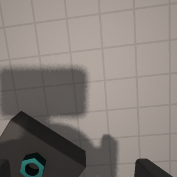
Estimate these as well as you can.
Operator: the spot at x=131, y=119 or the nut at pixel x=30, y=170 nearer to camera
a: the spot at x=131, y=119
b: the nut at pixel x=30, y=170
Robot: b
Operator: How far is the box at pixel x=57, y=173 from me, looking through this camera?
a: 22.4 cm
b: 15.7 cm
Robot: b
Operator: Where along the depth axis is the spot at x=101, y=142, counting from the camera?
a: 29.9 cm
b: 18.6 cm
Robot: b
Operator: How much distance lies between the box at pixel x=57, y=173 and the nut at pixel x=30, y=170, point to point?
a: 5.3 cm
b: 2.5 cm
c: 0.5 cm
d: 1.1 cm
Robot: b
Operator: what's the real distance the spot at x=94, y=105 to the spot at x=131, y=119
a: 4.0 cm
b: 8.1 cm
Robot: a
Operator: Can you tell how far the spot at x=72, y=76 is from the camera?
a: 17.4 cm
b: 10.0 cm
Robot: a
